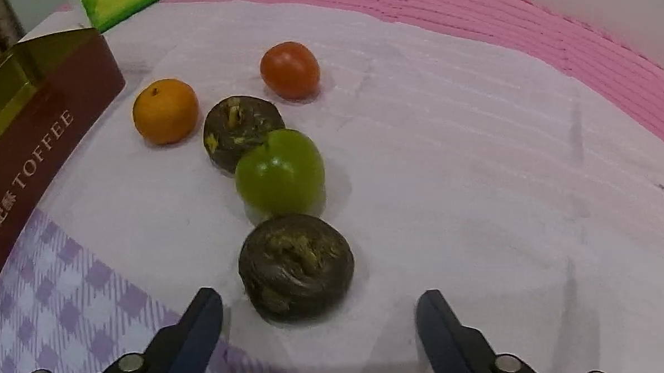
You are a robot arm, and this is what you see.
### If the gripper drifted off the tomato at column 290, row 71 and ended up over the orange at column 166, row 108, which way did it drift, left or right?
left

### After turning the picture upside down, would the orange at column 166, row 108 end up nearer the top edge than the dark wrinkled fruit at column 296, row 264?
no

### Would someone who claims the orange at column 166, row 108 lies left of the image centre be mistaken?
no

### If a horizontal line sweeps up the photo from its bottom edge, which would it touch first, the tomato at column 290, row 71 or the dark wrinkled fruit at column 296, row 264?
the dark wrinkled fruit

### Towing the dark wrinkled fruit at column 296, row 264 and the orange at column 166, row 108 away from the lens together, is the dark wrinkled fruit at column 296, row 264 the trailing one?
yes

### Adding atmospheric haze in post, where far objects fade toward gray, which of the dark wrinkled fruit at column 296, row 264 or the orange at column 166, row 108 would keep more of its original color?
the dark wrinkled fruit

